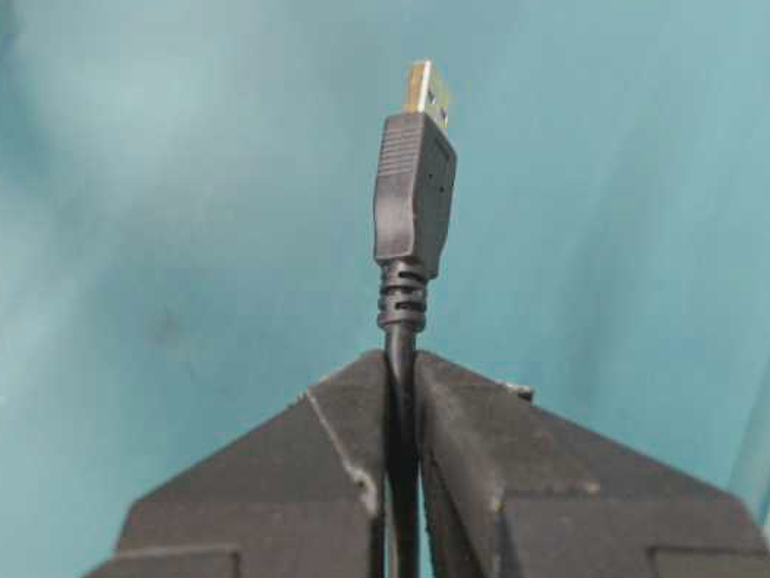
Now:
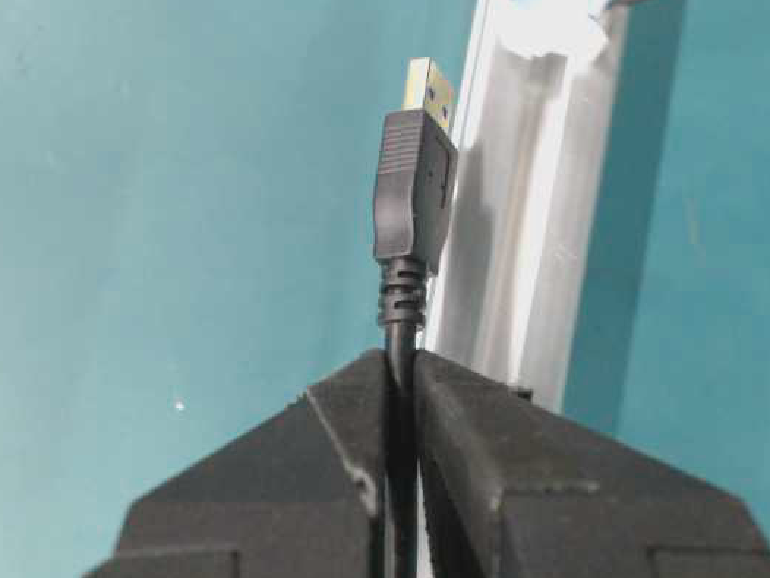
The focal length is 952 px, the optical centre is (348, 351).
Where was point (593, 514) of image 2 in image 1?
on the gripper
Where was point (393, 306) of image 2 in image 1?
moved
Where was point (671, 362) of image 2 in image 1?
out of view
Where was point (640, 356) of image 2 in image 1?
out of view
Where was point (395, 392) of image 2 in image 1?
moved
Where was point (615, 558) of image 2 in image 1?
on the gripper
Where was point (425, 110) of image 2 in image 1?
moved
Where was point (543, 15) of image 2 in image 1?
out of view
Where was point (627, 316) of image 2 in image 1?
out of view
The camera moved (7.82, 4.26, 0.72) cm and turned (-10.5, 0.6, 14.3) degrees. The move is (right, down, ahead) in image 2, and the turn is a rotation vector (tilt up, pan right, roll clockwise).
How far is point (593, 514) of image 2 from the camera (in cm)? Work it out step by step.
In image 1: it moves with the camera, so can't triangulate
Depth ≈ 7.6 cm
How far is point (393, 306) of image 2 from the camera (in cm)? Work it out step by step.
In image 1: it moved, so can't triangulate
Depth ≈ 15.3 cm
